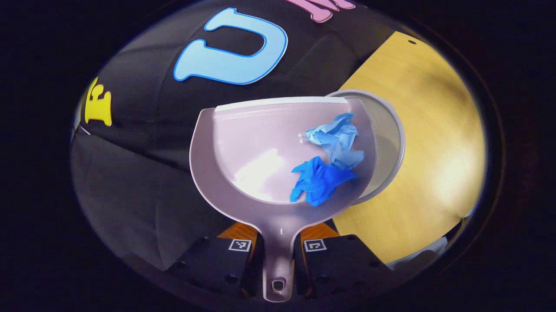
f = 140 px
### Tell me the distance from the viewpoint to the spot at (267, 134).
(1) 55.1 centimetres
(2) 106.1 centimetres
(3) 14.8 centimetres
(4) 28.6 centimetres
3

### please estimate depth for the pale dustpan at (256, 151)
(1) 15.0 centimetres
(2) 8.7 centimetres
1

### I'd like the distance from the camera to the spot at (332, 110).
(1) 14.2 centimetres
(2) 30.5 centimetres
1

### From this vantage point, how far off is the spot at (241, 134)?
(1) 15.0 centimetres
(2) 68.4 centimetres
(3) 32.0 centimetres
(4) 146.1 centimetres
1

